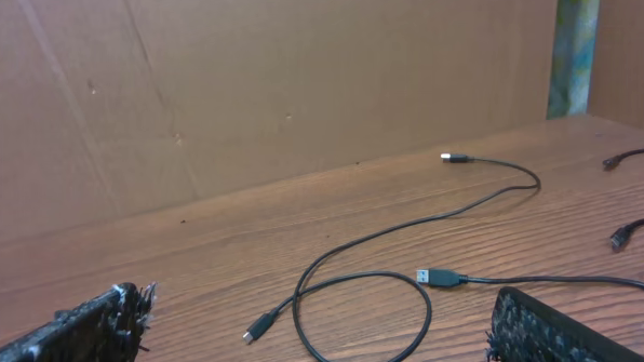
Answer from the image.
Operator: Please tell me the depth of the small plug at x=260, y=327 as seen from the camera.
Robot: 334 millimetres
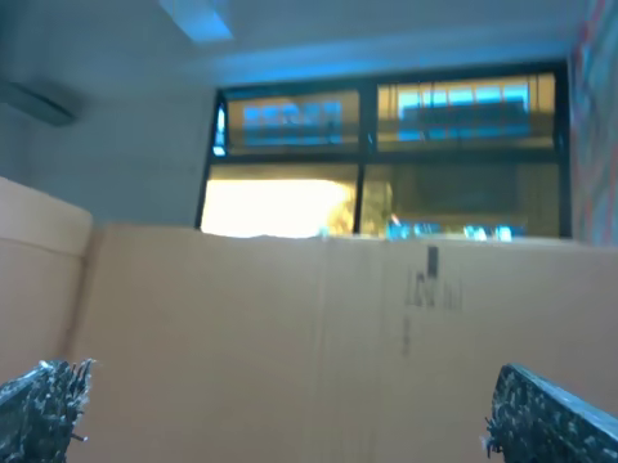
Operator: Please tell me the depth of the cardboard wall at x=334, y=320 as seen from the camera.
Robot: 918 millimetres
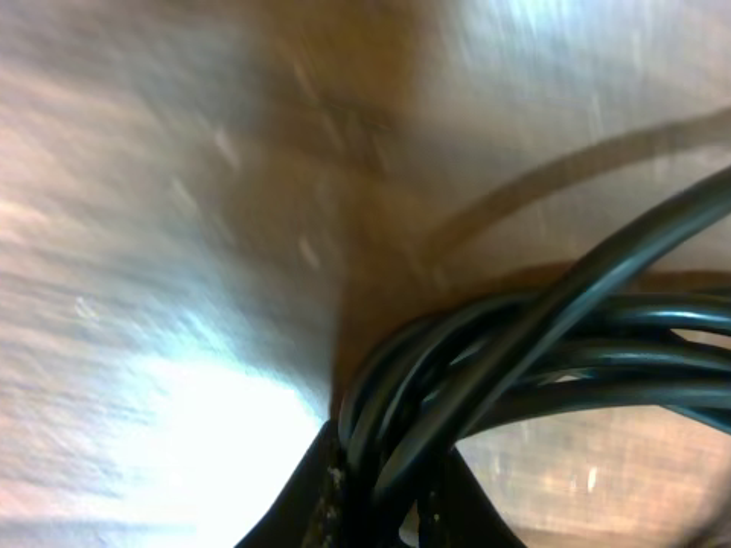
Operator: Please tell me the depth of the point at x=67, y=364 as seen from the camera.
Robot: 92 millimetres
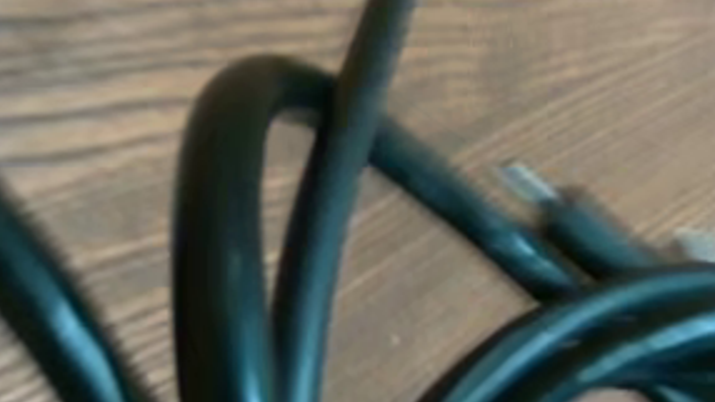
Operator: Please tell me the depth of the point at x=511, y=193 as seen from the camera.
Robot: 360 millimetres
